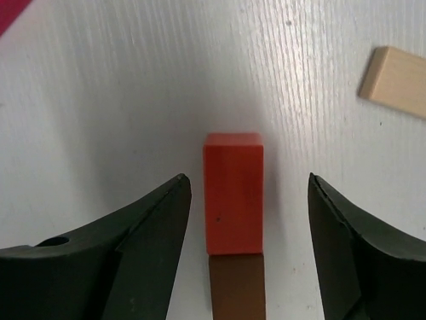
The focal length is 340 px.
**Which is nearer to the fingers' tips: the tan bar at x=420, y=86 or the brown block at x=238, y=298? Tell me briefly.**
It's the brown block that's closer.

